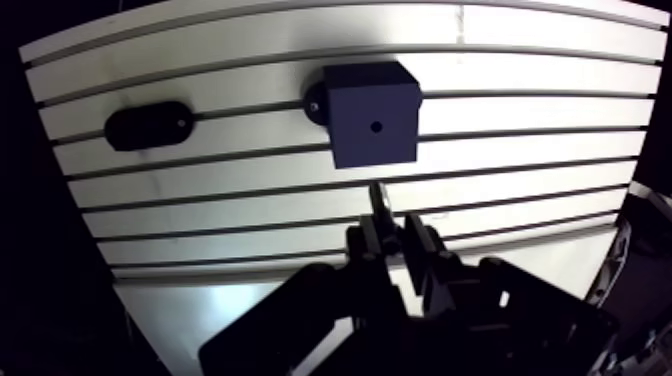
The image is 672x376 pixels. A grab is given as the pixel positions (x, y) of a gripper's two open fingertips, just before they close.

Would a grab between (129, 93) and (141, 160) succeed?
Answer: Yes

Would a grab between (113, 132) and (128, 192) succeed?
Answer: No

